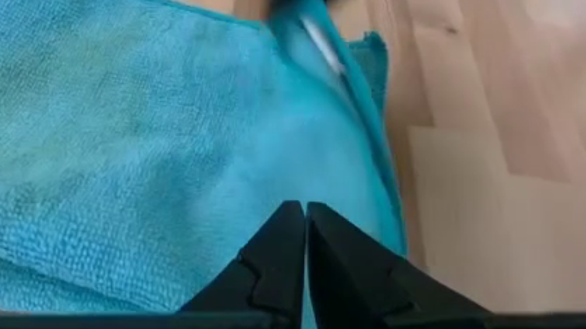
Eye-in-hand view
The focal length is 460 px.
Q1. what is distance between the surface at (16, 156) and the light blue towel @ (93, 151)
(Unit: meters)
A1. 0.026 m

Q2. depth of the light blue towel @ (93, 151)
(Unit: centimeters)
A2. 16.2 cm

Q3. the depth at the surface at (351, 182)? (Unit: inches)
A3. 6.9 in

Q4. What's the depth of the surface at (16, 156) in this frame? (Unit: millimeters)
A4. 153 mm

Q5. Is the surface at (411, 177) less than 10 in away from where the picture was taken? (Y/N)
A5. Y

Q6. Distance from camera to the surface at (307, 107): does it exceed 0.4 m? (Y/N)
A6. N

